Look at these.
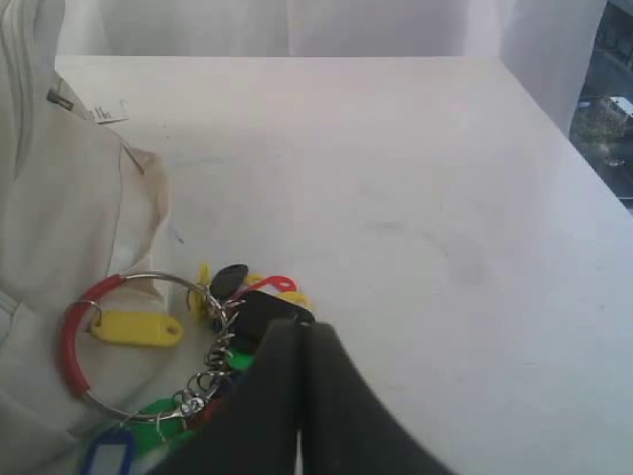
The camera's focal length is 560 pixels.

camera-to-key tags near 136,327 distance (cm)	31.9
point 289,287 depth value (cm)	37.2
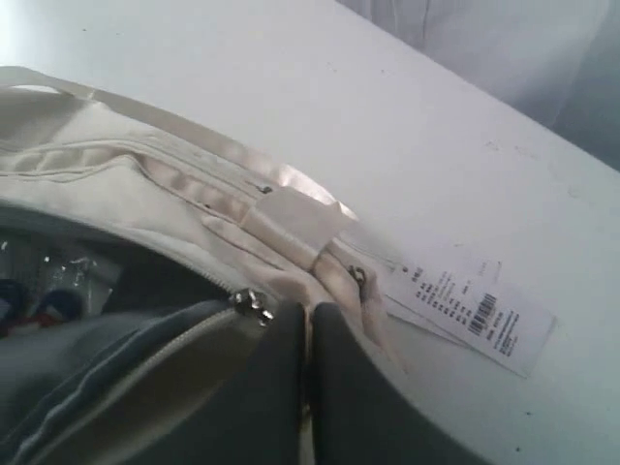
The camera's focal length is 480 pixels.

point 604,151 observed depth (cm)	39.7
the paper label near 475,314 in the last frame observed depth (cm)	34.2
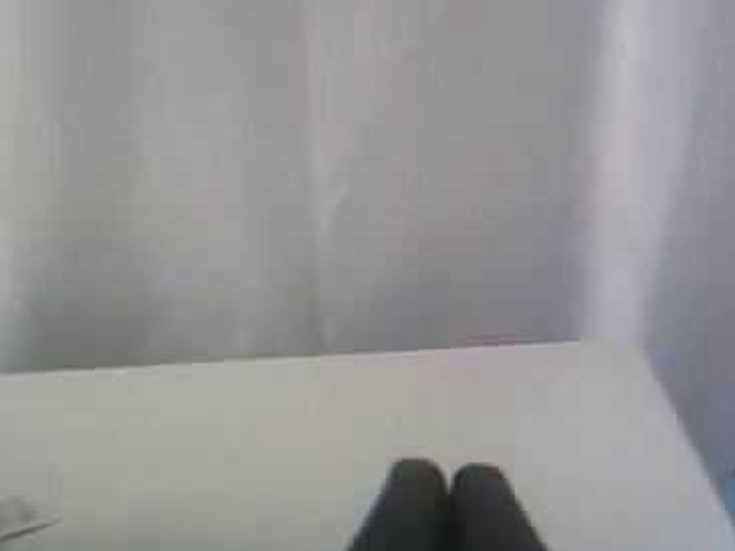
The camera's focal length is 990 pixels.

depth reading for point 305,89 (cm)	80.2
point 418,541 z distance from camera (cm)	9.5
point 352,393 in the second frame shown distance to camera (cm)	7.8
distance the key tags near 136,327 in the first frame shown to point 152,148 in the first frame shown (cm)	25.4
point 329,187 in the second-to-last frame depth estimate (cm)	39.8
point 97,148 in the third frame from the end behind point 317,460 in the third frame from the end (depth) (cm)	33.7
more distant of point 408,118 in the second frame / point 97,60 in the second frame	point 97,60 in the second frame
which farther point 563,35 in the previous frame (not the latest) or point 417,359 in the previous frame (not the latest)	point 563,35 in the previous frame (not the latest)
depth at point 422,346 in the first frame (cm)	34.3
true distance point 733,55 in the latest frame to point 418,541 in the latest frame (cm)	75.9
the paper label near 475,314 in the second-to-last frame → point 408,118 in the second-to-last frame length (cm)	17.4
